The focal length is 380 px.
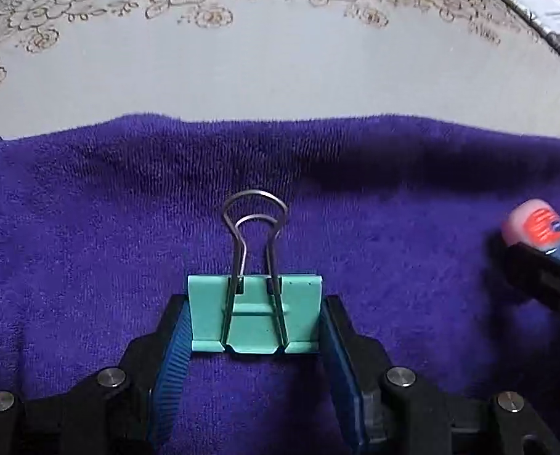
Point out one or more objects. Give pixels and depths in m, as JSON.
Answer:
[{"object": "mint-green binder clip", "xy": [255, 314], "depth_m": 0.115}, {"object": "purple towel", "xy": [89, 225], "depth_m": 0.125}]

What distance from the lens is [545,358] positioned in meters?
0.135

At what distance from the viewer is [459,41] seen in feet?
0.776

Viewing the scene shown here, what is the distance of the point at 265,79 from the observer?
0.619ft

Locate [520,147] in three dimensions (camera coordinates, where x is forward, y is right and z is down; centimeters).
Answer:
(14.6, 11.1, -3.5)

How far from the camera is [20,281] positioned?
110 mm

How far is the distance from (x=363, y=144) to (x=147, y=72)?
124mm

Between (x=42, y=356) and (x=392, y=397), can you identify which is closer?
(x=392, y=397)

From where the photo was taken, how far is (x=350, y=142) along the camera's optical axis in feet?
0.439

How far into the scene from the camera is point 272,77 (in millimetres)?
190

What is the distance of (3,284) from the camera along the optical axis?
0.103 meters

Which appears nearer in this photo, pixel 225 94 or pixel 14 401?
pixel 14 401

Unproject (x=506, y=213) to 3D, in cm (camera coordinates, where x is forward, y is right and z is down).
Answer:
(16.3, 11.2, -0.5)

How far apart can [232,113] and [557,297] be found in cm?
16.3

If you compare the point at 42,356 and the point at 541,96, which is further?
the point at 541,96

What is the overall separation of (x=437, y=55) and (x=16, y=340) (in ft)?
0.913

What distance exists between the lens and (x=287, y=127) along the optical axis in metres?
0.130

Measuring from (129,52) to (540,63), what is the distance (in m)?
0.325
